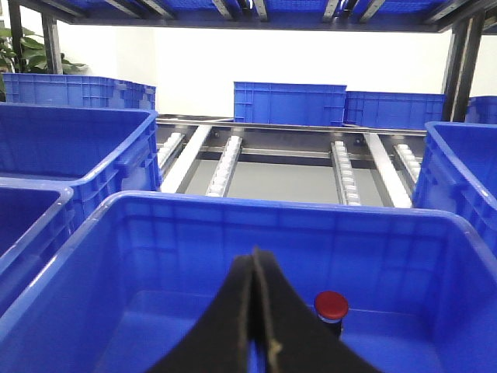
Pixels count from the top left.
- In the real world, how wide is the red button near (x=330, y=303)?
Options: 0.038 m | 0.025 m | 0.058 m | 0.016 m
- 0.038 m
